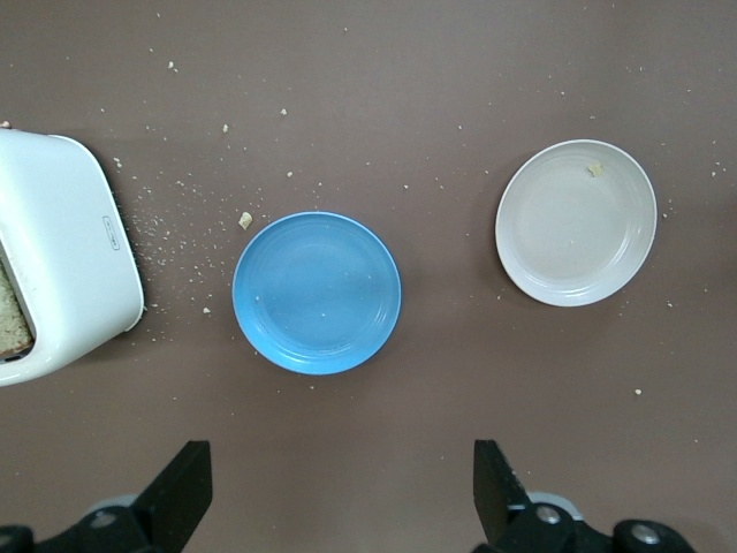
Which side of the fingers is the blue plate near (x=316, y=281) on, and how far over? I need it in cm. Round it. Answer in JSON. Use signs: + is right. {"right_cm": -6}
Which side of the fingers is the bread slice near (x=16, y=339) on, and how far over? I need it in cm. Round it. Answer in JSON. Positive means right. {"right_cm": -29}
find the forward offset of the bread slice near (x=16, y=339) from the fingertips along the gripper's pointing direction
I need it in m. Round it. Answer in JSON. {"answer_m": 0.20}
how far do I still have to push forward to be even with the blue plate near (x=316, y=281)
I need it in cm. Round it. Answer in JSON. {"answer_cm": 38}
